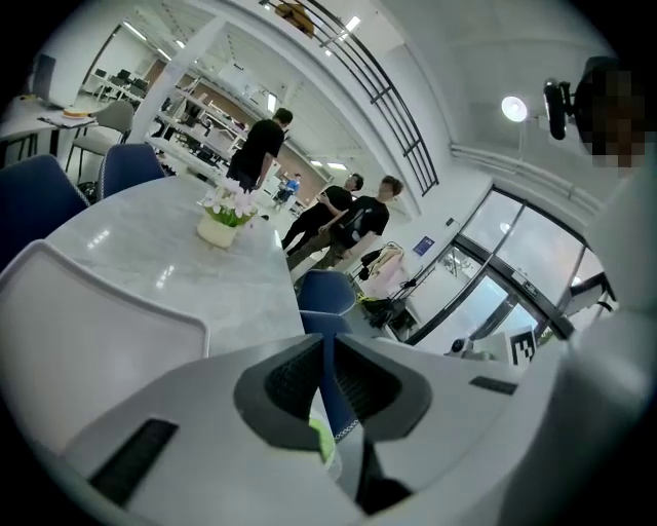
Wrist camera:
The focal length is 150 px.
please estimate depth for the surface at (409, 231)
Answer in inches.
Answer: 139.8 inches or so.
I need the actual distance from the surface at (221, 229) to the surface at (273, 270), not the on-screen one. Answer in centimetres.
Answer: approx 24.8 centimetres
